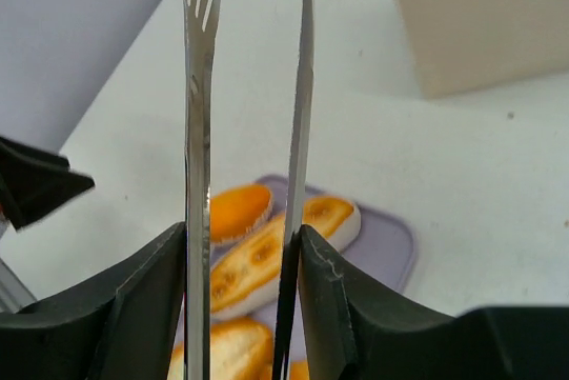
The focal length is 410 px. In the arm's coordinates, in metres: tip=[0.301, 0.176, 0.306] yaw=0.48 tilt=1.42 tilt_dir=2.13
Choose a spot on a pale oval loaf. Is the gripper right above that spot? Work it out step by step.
Pale oval loaf: at (244, 276)
Where the gripper would land: (401, 347)
Offset right in the picture ≈ -0.143 m
Offset up in the picture ≈ 0.076 m
Picture right, in the arm's axes = (cos(yaw), sin(yaw)) = (cos(0.48), sin(0.48)) = (0.887, 0.462)
Picture up, in the arm's axes = (-sin(yaw), cos(yaw)) = (-0.462, 0.887)
Move = offset right * picture right + offset up * picture up = -0.143 * (0.887, 0.462) + 0.076 * (-0.462, 0.887) = (-0.162, 0.001) m
Goal = tip + move = (0.301, 0.176) + (-0.162, 0.001) = (0.139, 0.177) m
Distance to move = sqrt((-0.162)^2 + 0.001^2) = 0.162 m
Lined up (within 0.02 m)? 0.162 >= 0.02, so no
